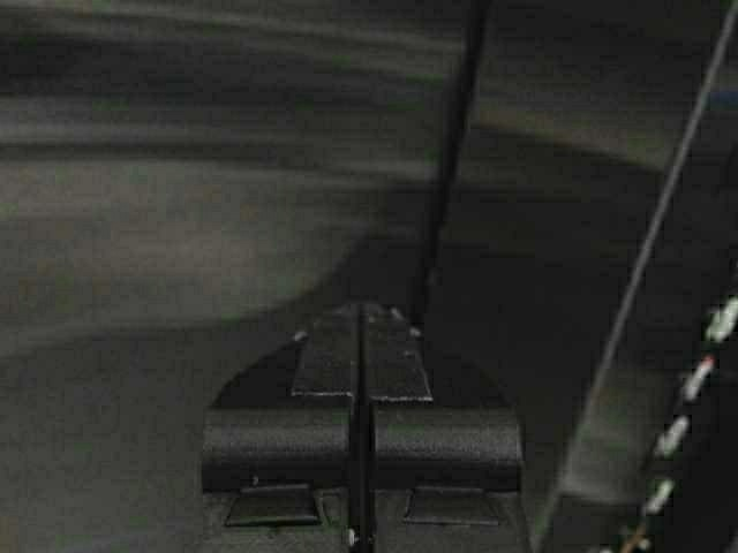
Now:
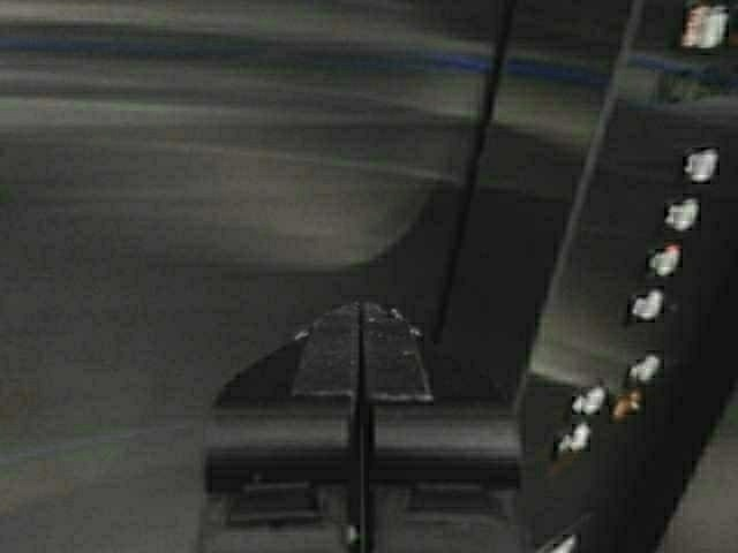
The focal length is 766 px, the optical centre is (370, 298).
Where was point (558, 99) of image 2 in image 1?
[554, 203]
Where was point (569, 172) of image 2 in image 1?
[574, 320]
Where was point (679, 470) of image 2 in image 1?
out of view
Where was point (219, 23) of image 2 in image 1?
out of view
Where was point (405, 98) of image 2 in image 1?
[295, 208]
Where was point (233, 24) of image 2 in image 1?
out of view
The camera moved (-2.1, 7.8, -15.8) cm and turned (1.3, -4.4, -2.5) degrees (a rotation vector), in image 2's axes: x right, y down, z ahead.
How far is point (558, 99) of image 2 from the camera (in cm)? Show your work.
Same point in image 1: (554, 203)
Lens distortion: small
With the camera's turn undone = (554, 203) rotated by (-1.3, 4.4, 2.5) degrees = (621, 228)
Parallax in y = 228 - 99 = 129 px
Pixels from centre = 228 - 298 = -70 px
Depth = (focal length × move down - pixels from centre × move ahead) / parallax = (766 × 7.8 - (-70) × (-15.8)) / 129 = (5974.8 - 1106) / 129 = 4868.8 / 129 = 37.7 cm
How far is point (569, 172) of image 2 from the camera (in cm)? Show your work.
Same point in image 1: (574, 320)
Lens distortion: small
With the camera's turn undone = (574, 320) rotated by (-1.3, 4.4, 2.5) degrees = (637, 349)
Parallax in y = 349 - 172 = 177 px
Pixels from centre = 349 - 298 = 51 px
Depth = (focal length × move down - pixels from centre × move ahead) / parallax = (766 × 7.8 - 51 × (-15.8)) / 177 = (5974.8 - (-805.8)) / 177 = 6780.6 / 177 = 38.3 cm
